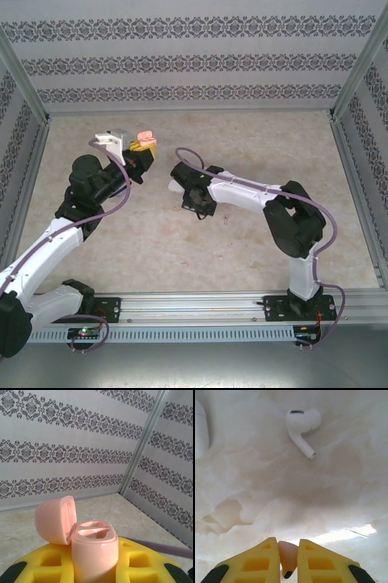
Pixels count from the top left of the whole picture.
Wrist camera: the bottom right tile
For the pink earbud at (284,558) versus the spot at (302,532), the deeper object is the spot at (302,532).
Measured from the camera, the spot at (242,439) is 11.8 centimetres away.
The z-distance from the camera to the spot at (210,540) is 14.1 centimetres.
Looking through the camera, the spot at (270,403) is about 11.0 centimetres away.
